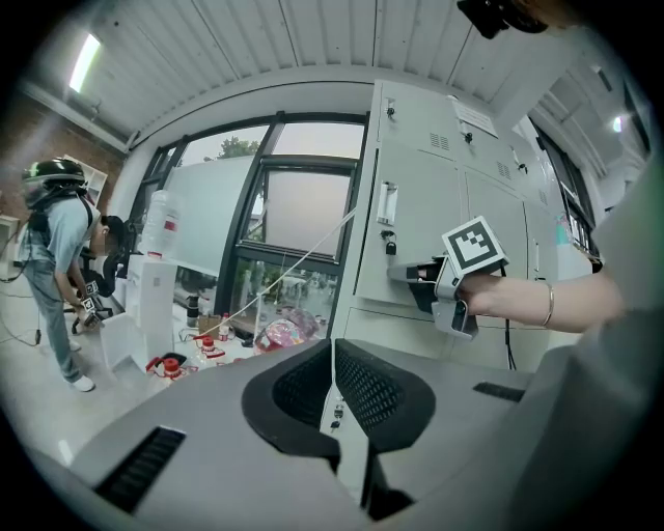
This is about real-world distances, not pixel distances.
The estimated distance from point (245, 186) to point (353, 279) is 4.5 feet.
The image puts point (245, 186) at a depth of 3.9 feet.
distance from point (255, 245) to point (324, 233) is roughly 1.8 feet
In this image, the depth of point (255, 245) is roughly 3.8 feet.
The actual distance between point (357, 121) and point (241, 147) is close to 4.1 feet.
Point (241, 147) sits 4.4 feet from the camera.
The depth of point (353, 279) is 1.2 feet.
